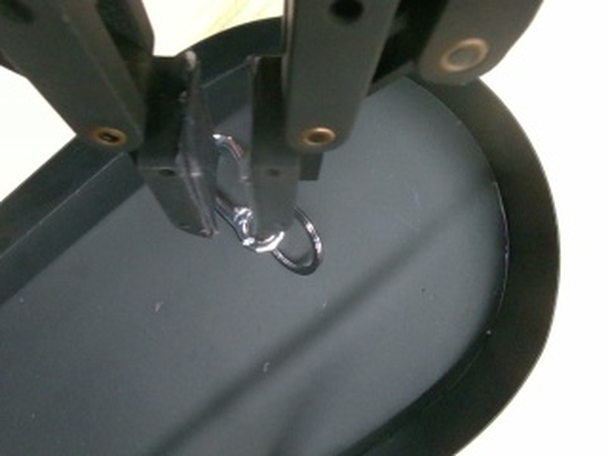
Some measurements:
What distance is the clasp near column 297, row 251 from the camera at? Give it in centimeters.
It's about 15.7 cm away.

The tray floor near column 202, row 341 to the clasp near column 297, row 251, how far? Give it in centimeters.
Best guess: 5.1 cm.

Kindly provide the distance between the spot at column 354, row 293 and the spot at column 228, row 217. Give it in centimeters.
Best guess: 5.5 cm.

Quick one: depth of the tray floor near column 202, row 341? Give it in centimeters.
Roughly 15.9 cm.

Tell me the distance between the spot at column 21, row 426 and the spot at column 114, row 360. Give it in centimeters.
Estimated: 5.0 cm.

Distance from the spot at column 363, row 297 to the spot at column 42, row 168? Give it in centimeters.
Roughly 12.4 cm in a straight line.

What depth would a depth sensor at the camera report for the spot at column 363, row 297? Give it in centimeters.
15.8 cm.

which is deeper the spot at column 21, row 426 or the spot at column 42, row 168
My answer is the spot at column 21, row 426.

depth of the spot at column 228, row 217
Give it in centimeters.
Estimated at 15.6 cm.

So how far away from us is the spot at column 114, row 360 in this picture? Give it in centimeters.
16.0 cm from the camera.

